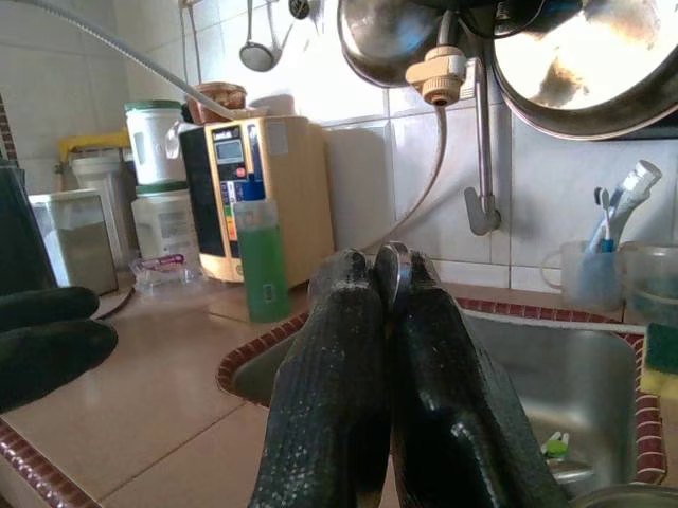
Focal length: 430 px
Point [662, 382] and point [207, 228]: which of them is farther from the lens? point [207, 228]
How far does point [81, 66] sit from point [434, 37]? Answer in cm. 89.5
Roughly how far is point [662, 382] from point [210, 90] in the actual scene? Answer in cm. 72.8
In this image, which is closer: point [434, 37] or point [279, 21]? point [434, 37]
Please tell me the depth of point [210, 90] as seen from the camera. Answer in cm. 73.0
Estimate the distance between the camera and point [288, 376]. Answer in cm. 6.2
Tell me the distance from the camera to point [81, 66]. Answer in cm. 100.0
Point [288, 376] from point [279, 21], distance? Answer in cm. 83.9
